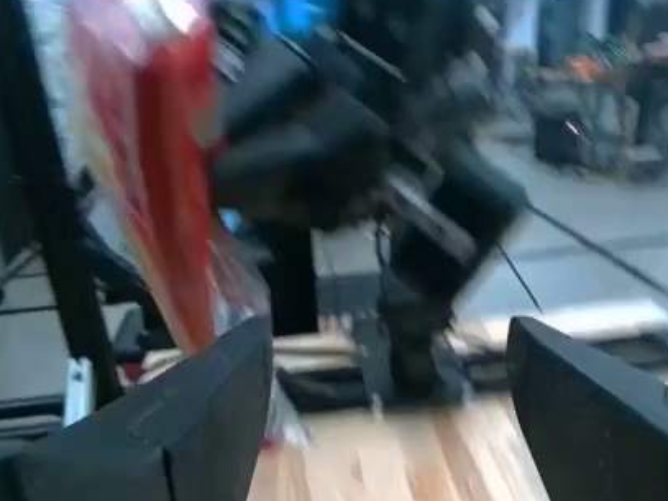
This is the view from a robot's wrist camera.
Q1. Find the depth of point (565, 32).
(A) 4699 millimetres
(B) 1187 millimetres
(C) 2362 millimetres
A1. A

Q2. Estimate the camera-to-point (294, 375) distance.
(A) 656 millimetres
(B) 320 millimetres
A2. A

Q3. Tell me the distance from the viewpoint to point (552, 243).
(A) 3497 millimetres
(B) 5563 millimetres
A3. A

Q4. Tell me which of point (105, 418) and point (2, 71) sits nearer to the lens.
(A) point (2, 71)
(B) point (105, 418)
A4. B

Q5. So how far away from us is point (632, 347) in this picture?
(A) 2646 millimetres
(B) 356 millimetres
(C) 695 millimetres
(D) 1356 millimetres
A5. C

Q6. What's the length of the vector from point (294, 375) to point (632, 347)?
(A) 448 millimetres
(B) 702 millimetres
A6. A

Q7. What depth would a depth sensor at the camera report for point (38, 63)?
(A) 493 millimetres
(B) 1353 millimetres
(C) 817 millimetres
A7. A

